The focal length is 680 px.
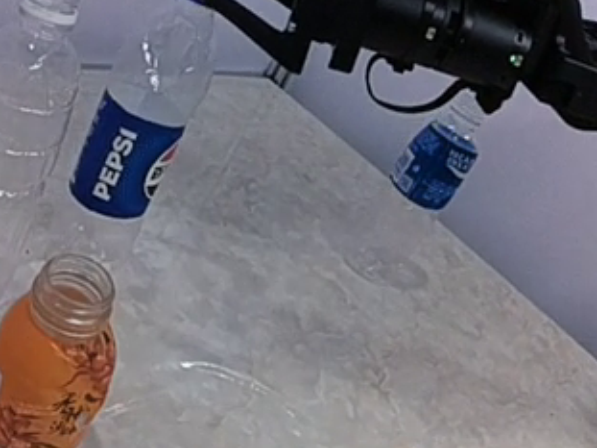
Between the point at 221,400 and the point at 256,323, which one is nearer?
the point at 221,400

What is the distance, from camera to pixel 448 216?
99.4 cm

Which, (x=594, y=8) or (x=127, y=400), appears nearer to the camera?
(x=127, y=400)

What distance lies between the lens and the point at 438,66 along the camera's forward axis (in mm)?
388

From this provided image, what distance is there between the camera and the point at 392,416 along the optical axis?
20.63 inches

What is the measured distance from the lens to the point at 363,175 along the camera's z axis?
911 mm

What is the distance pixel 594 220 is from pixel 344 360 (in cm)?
49.4

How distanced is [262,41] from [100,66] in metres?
0.488

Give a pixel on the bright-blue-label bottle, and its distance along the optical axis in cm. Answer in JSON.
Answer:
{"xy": [434, 164], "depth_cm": 62.9}

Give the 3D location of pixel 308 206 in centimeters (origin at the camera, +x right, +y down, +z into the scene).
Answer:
(1.1, -1.9, 75.8)

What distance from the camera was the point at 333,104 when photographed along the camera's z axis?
3.577 feet

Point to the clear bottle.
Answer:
(10, 143)

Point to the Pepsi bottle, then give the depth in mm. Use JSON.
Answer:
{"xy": [131, 145], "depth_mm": 414}

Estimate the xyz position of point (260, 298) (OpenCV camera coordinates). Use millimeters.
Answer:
(-32, 63, 568)

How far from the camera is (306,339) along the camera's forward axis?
553 millimetres

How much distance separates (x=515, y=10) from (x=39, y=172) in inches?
11.54

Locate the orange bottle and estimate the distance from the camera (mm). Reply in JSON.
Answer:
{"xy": [48, 368], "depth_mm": 298}

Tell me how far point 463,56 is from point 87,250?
312 millimetres

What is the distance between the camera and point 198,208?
640mm

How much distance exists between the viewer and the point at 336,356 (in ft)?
1.820

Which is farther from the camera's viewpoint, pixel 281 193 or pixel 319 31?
pixel 281 193
